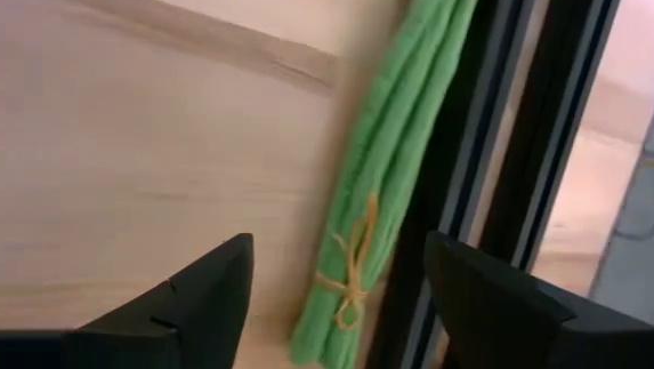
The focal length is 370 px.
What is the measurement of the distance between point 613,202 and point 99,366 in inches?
12.51

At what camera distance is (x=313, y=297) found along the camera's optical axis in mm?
155

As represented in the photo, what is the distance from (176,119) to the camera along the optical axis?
0.388 feet

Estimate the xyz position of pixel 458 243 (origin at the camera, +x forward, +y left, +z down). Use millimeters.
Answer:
(97, -34, 15)

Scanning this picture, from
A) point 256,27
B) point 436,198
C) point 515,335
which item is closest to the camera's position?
point 515,335

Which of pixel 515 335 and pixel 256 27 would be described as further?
pixel 256 27

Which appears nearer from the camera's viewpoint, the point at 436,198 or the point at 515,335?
the point at 515,335

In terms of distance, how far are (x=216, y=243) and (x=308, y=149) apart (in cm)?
4.9

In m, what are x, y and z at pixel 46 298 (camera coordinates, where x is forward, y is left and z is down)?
(0.110, 0.087, 0.035)

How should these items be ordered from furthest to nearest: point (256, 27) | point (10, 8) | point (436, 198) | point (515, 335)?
point (436, 198), point (256, 27), point (10, 8), point (515, 335)

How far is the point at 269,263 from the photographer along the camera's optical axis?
14.5 centimetres

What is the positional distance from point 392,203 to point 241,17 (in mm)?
89

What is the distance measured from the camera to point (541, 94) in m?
0.201

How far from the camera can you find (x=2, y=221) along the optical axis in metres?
0.101

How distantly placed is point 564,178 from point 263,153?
0.192 metres

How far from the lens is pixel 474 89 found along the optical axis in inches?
6.49

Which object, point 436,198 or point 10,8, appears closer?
point 10,8

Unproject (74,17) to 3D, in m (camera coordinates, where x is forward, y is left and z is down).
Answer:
(0.100, 0.070, -0.046)

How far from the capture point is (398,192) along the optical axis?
0.507ft

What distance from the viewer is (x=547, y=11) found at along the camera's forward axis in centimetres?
19.2

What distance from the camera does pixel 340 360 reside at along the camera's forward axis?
164 mm

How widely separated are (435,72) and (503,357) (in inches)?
4.45

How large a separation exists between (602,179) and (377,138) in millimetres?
190
